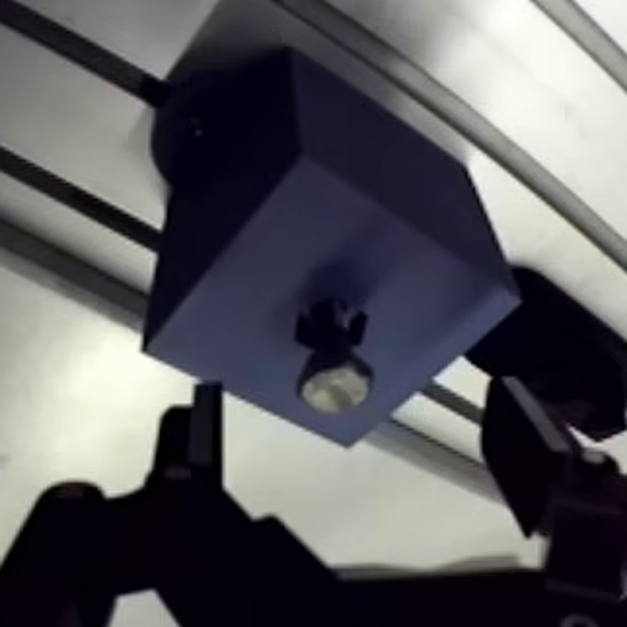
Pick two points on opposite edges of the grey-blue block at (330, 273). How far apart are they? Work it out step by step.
Physical span ~ 11.0 cm
Endpoints: (154, 157), (456, 357)
Span in pixels = sqrt((456 - 154)**2 + (357 - 157)**2) = 362 px
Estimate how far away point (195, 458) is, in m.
0.137
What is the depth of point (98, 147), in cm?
24.0
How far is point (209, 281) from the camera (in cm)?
18.7
